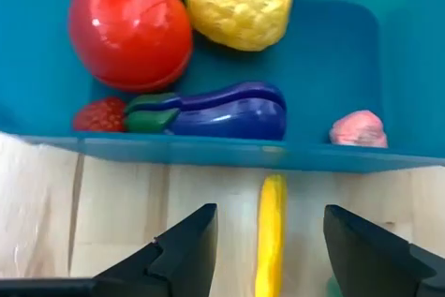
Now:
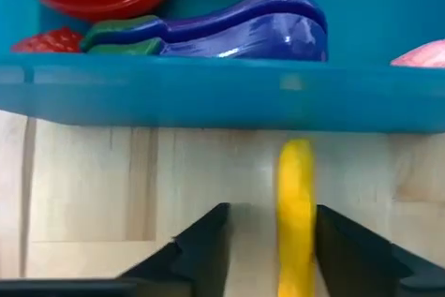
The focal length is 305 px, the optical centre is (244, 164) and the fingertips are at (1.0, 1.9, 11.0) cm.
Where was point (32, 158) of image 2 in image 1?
[80, 183]
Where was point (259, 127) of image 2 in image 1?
[247, 167]
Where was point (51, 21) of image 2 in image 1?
[100, 90]
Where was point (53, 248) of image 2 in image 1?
[93, 249]
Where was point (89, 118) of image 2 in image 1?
[122, 158]
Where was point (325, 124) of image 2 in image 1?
[289, 166]
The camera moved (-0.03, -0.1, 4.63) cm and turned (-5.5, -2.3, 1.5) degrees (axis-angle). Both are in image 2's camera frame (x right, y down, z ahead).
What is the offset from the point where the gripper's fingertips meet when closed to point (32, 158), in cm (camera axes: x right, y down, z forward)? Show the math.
In image 1: (80, 183)
Lens distortion: small
With the camera's turn undone = (80, 183) rotated by (5.5, 2.3, -1.5) degrees = (96, 158)
Parallax in x = 96 − 32 = 64 px
Pixels from centre = 96 − 244 = -148 px
Depth = (focal length × move right − pixels from centre × move ahead) / parallax = (305 × (-0.03) − (-148) × 4.63) / 64 = (-9.15 − (-685.24)) / 64 = 676.09 / 64 = 10.6 cm
Right of the camera = (x − centre x) × depth / focal length = (32 − 244) × 10.6 / 305 = -7.4 cm
Down from the camera = (y − centre y) × depth / focal length = (158 − 164) × 10.6 / 305 = -0.2 cm
From the fingertips = (right, down, depth) − fingertips = (-7.4, -0.2, 10.6) − (1.0, 1.9, 11.0) = (-8.4, -2.1, -0.4) cm
Would closing now pinch that exact spot? no
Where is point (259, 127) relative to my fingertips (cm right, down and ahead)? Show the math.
In image 1: (247, 167)
Lens distortion: small, but the point shifts too little to triangulate reliably
Depth ≈ 11.0 cm
Right of the camera = (x − centre x) × depth / focal length = (259 − 244) × 11.0 / 305 = 0.5 cm
Down from the camera = (y − centre y) × depth / focal length = (127 − 164) × 11.0 / 305 = -1.3 cm
From the fingertips = (right, down, depth) − fingertips = (0.5, -1.3, 11.0) − (1.0, 1.9, 11.0) = (-0.5, -3.2, 0.0) cm
Would closing now pinch that exact spot? no
